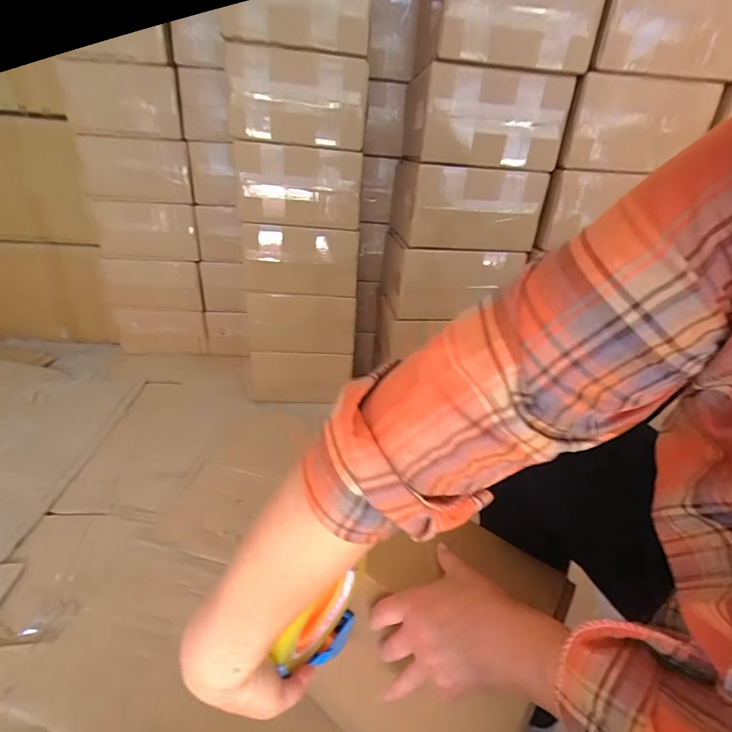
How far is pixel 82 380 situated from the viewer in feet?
3.771

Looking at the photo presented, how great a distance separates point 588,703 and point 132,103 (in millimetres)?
1352

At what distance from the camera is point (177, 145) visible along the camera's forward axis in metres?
1.061

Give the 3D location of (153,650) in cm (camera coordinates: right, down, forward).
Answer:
(-28.4, 38.0, 55.8)

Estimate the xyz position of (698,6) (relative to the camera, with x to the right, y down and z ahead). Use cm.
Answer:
(59.2, -63.9, 74.4)

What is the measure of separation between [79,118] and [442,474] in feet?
4.581

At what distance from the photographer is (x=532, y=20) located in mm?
719

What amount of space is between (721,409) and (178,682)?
2.101 feet

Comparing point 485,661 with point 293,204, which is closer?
point 485,661

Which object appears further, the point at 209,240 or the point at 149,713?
the point at 209,240

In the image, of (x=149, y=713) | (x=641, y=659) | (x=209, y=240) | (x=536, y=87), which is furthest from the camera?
(x=209, y=240)

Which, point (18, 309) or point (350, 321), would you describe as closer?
point (350, 321)

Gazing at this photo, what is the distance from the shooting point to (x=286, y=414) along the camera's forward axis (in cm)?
107.3

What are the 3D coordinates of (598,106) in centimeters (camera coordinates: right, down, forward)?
(44.1, -49.3, 79.3)

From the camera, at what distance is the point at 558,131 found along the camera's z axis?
0.802 m

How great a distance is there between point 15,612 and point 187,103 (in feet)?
3.805

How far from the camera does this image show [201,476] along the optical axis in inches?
33.68

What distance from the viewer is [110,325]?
50.89 inches

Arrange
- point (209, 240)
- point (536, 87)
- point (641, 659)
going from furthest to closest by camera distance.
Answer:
point (209, 240)
point (536, 87)
point (641, 659)

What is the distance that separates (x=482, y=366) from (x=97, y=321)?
1.410 meters

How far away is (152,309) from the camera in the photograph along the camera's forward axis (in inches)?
49.67

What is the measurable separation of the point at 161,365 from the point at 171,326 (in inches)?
4.82

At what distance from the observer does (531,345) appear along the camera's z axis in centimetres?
18.4
